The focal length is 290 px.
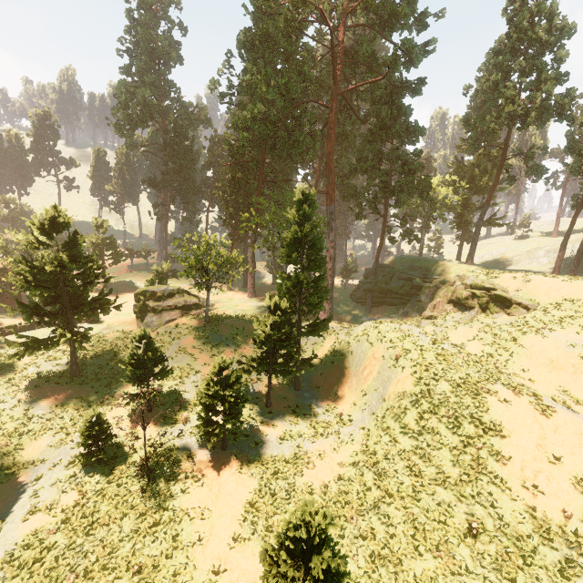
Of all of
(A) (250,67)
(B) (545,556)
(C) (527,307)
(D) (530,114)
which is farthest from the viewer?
(A) (250,67)

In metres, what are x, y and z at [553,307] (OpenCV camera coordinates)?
(21.11, 1.29, 23.50)

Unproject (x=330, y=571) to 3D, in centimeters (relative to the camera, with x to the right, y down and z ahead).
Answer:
(106, 767, 798)

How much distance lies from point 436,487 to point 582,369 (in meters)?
13.8

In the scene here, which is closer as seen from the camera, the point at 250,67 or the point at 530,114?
the point at 530,114

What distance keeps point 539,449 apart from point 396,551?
27.1ft

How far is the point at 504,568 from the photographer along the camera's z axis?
10.8 meters

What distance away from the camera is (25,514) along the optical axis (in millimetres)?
14102

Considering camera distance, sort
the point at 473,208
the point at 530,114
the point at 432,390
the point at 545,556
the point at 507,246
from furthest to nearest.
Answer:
the point at 507,246 → the point at 473,208 → the point at 530,114 → the point at 432,390 → the point at 545,556

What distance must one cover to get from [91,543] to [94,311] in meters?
15.8

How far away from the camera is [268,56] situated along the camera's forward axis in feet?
112

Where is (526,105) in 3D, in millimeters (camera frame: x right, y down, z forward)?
(24141, -19172, 30000)

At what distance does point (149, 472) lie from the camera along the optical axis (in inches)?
626

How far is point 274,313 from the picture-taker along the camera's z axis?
21.0 meters

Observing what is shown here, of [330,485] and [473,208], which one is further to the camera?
[473,208]

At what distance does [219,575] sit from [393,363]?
15162mm

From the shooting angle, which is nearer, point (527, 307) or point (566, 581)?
point (566, 581)

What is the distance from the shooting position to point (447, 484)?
13891 millimetres

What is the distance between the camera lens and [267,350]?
22750 millimetres

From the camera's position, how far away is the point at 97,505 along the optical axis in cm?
1428

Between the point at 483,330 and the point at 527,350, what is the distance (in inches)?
147

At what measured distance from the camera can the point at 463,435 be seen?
15.3 m

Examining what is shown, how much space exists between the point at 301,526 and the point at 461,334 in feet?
77.5
